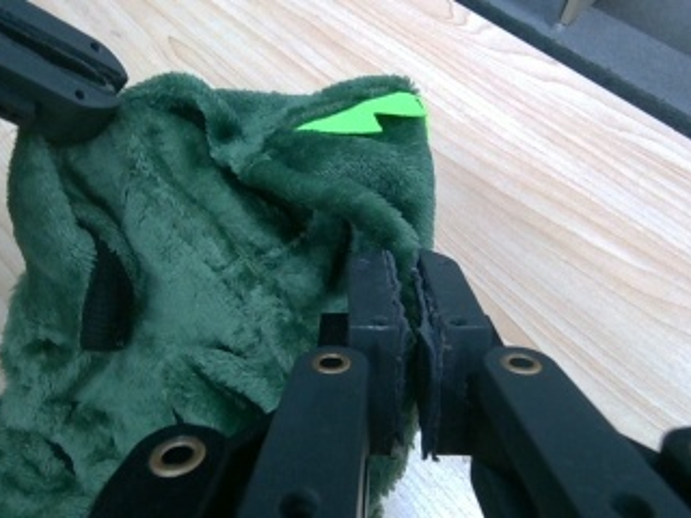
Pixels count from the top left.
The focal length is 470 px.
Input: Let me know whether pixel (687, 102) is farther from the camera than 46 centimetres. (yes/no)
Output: yes
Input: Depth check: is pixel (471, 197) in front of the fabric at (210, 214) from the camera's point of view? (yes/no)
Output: no
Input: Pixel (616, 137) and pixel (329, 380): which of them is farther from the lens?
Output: pixel (616, 137)
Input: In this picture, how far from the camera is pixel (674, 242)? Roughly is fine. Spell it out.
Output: twenty-five centimetres
